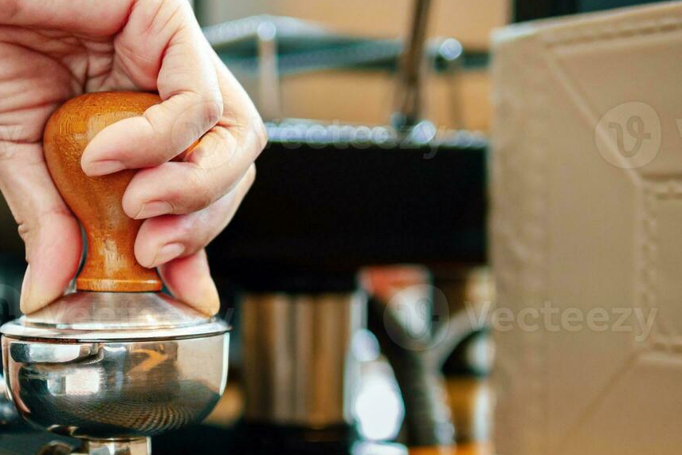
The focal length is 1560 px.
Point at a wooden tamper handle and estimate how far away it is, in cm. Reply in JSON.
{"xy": [99, 190], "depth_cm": 46.1}
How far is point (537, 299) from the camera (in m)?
0.64
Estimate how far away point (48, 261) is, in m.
0.48
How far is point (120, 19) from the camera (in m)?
0.48
